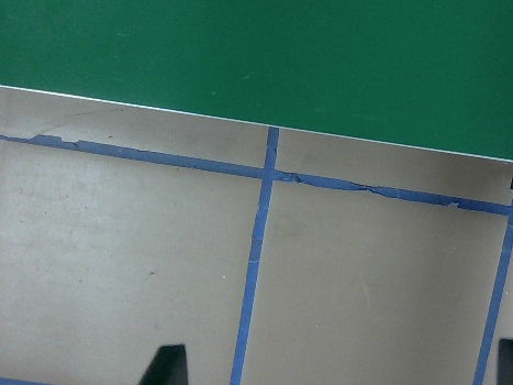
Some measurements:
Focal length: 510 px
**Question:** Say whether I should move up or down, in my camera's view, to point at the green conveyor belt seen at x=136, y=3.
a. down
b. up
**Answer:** b

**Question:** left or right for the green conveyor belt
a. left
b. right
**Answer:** a

